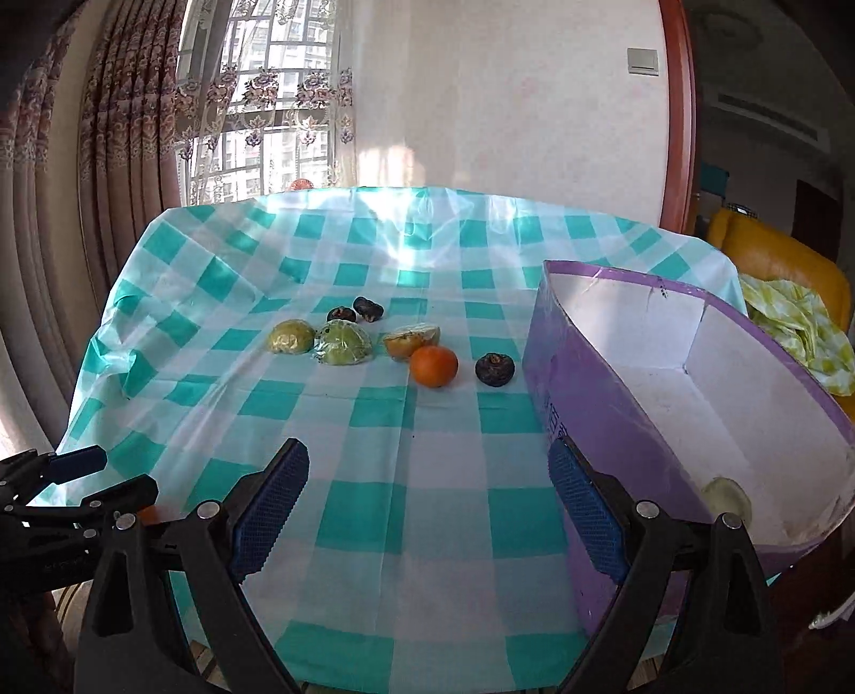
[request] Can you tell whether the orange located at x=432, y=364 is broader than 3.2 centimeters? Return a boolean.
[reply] true
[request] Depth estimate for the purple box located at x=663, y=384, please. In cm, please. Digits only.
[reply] 32.6
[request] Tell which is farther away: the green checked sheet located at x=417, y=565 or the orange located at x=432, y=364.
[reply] orange
